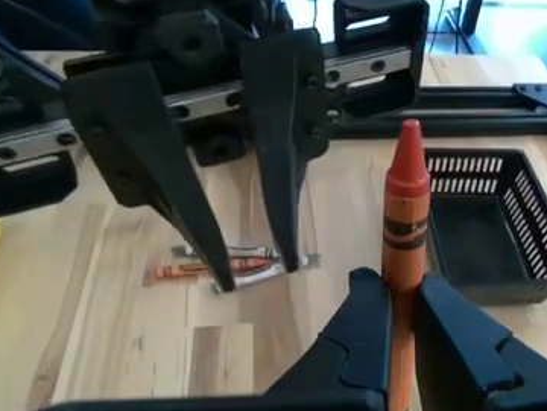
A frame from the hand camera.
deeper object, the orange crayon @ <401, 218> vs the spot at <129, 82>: The spot at <129, 82>.
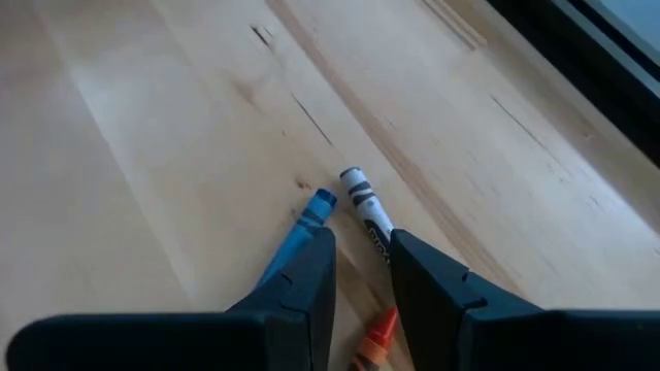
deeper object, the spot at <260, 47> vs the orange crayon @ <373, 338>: The spot at <260, 47>.
